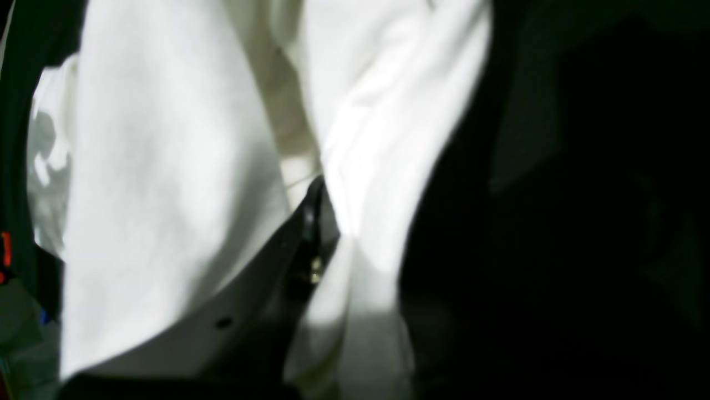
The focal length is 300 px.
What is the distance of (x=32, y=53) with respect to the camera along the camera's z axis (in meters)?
0.285
